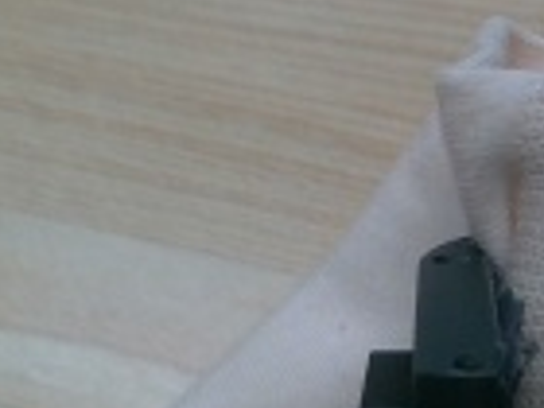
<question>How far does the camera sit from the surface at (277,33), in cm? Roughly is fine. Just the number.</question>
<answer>16</answer>
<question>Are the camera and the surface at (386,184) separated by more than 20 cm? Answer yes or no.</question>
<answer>no</answer>
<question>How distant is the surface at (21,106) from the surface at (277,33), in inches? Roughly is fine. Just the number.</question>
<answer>2</answer>
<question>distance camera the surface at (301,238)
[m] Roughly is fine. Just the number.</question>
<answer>0.14</answer>
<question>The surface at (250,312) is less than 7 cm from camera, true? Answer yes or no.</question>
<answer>no</answer>
